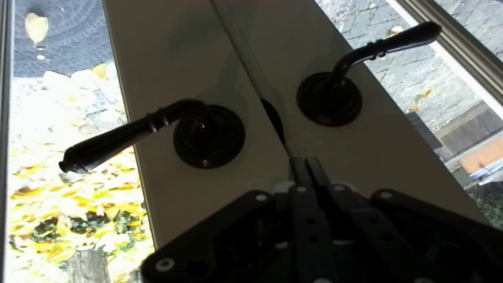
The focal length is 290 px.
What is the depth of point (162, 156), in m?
0.28
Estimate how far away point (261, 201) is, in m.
0.12
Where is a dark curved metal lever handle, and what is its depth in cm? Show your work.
Location: (419, 35)
Edge pixels: (331, 74), (438, 25)
Size in the image = √((438 - 331)² + (74 - 25)²) = 118 px
True size ≈ 10.6 cm
Distance from the camera = focal length × true size / size in the image = 290 × 10.6 / 118 = 26.1 cm
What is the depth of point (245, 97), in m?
0.31
